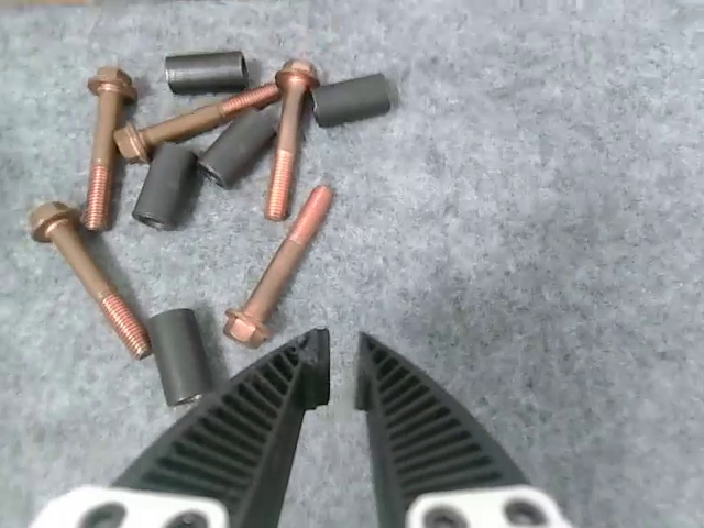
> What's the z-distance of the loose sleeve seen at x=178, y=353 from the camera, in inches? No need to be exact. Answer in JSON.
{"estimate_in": 7}
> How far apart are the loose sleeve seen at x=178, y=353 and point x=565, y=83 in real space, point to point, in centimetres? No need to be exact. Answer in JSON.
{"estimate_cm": 22}
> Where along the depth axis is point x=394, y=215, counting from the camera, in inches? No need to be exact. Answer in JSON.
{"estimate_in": 9}
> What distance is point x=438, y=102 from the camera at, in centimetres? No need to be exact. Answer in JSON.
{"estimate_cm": 24}
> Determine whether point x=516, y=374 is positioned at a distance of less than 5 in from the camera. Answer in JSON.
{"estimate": false}
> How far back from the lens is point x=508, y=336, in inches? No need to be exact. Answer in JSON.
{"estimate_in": 8}
